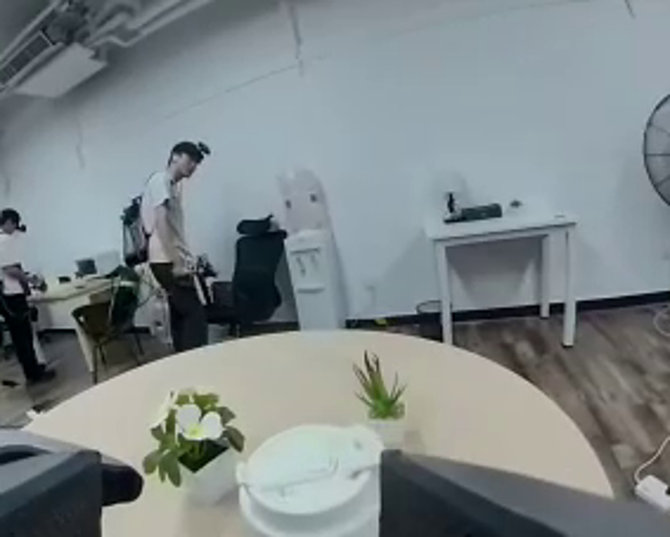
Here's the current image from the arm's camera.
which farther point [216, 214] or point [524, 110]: Point [216, 214]
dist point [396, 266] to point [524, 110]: 1.43 m
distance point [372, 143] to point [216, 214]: 1.39 m
